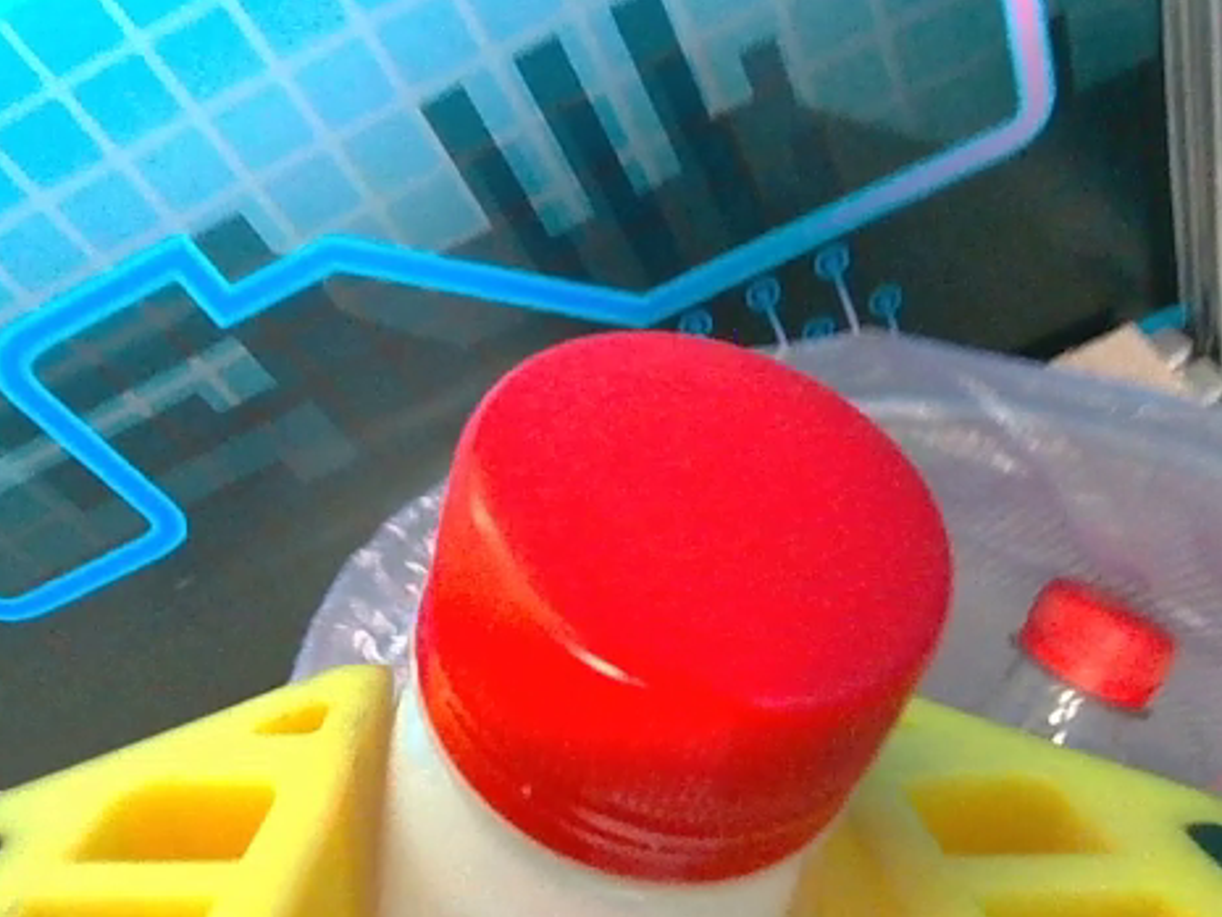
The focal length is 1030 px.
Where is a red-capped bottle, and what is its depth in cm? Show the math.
Location: (684, 605)
Endpoints: (420, 622), (893, 723)
Span in the image = √((893 - 420)² + (723 - 622)²) = 484 px
Physical span ≈ 2.9 cm
Distance = focal length · physical span / span in the image = 1030 · 2.9 / 484 = 6.2 cm
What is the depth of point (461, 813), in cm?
6.6
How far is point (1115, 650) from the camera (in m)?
0.22
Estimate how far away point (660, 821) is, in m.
0.06
